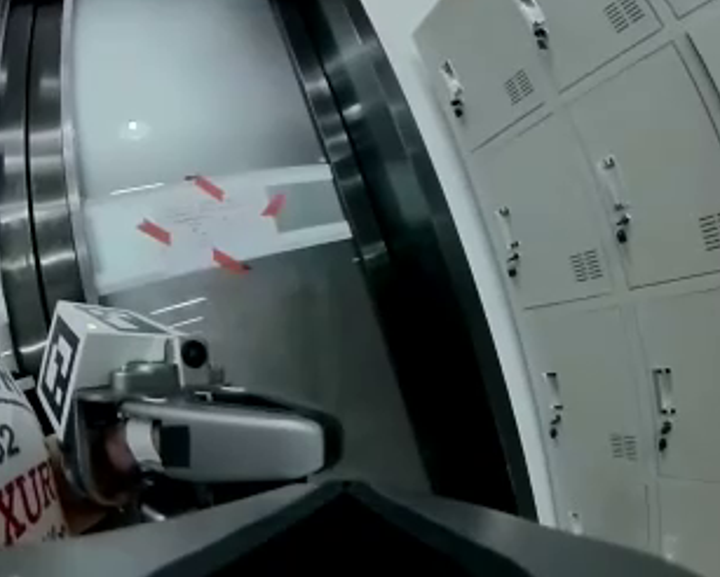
Operator: Work out how far the point at (x=106, y=198) is from the camera's viewpoint. (in inches) Reply in plain English.
Robot: The point at (x=106, y=198) has a depth from the camera of 30.0 inches.
Operator: Which is the closer of the two, the point at (x=139, y=181) or the point at (x=303, y=116)? Reply in plain English.
Robot: When the point at (x=139, y=181) and the point at (x=303, y=116) are compared by distance to the camera, the closer is the point at (x=139, y=181).
Operator: What's the depth to the point at (x=80, y=193)? (in inches) Reply in plain English.
Robot: The estimated depth of the point at (x=80, y=193) from the camera is 29.1 inches.
Operator: What distance separates the point at (x=261, y=38) from the camera? (in inches) Reply in plain English.
Robot: The point at (x=261, y=38) sits 41.6 inches from the camera.
Operator: I want to know how far the point at (x=425, y=57) is from the point at (x=303, y=116). (in inches) Reply in plain English.
Robot: The actual distance between the point at (x=425, y=57) and the point at (x=303, y=116) is close to 16.3 inches.
Operator: What's the distance from my viewpoint to the point at (x=399, y=26)? (in inches) Reply in plain English.
Robot: The depth at the point at (x=399, y=26) is 40.9 inches.
Operator: Say the depth of the point at (x=425, y=57). (in inches) Reply in plain English.
Robot: The camera is separated from the point at (x=425, y=57) by 38.3 inches.
